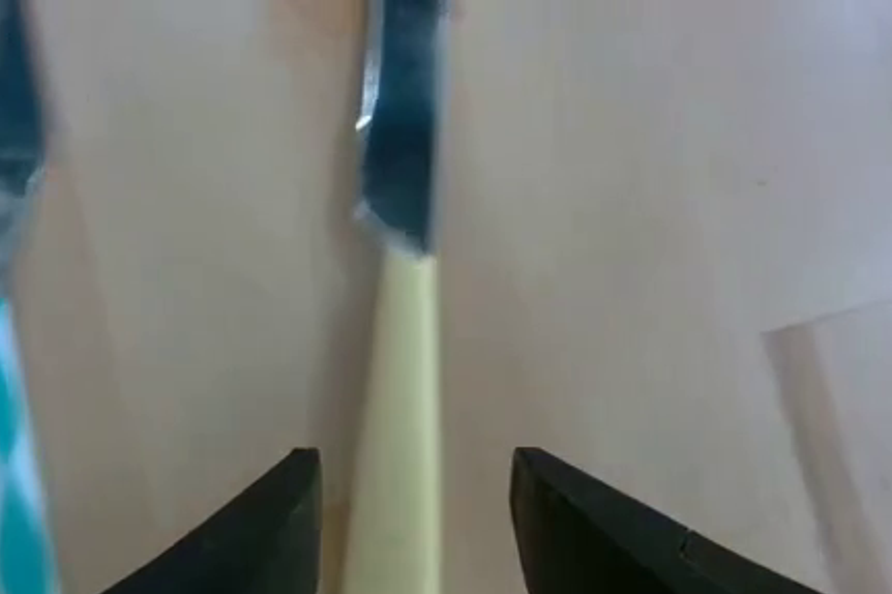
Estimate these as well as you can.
**Question:** Could you work out how far sideways the hand has to go to line up with the blue-handled knife near (7, 448) in cm? Just the number. Use signs: + is right.
**Answer:** -7.8

**Question:** Relative to the gripper, how far over to the left or right is the yellow-handled knife near (404, 394) in cm? Just the number. Use signs: + is right.
**Answer:** -0.3

**Question:** Along the gripper's pointing direction, how far is the fingertip plane from the yellow-handled knife near (404, 394) in cm? Just the number.
**Answer:** 2.5

